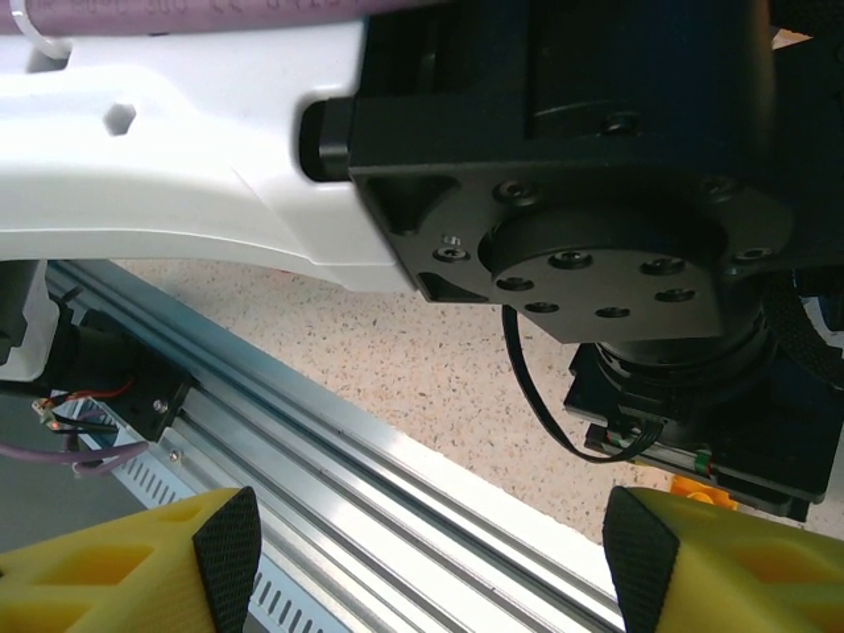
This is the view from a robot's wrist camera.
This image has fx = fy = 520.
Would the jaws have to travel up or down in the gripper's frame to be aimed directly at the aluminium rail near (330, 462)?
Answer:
down
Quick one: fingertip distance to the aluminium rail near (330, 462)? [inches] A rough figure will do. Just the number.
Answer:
12
